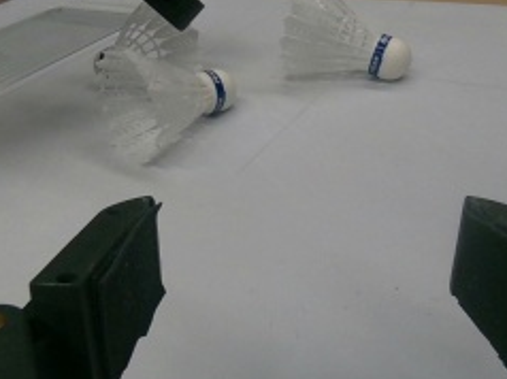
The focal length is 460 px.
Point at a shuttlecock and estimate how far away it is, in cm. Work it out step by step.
Location: (162, 94)
Edge pixels: (155, 158), (175, 66)
Apparent span = √((175 − 155)² + (158 − 66)²) = 94 px
True span ≈ 5.5 cm
Distance = focal length × true span / apparent span = 460 × 5.5 / 94 = 26.9 cm
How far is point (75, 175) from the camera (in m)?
0.259
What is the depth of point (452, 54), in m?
0.324
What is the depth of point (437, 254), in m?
0.184
